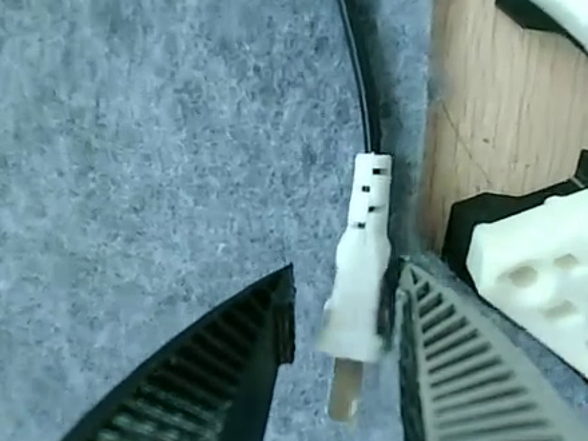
the white two-prong plug at (361,215) depth (from camera): 121 millimeters
the point at (321,231) distance from viewpoint: 132 millimeters
viewer distance to the point at (60,223): 138 millimeters
depth at the point at (298,32): 119 millimeters
the point at (221,345)-to-point at (425,225) depth gap: 26 millimeters
viewer distance to the point at (306,114): 124 millimeters
the point at (75,23) depth estimate: 124 millimeters
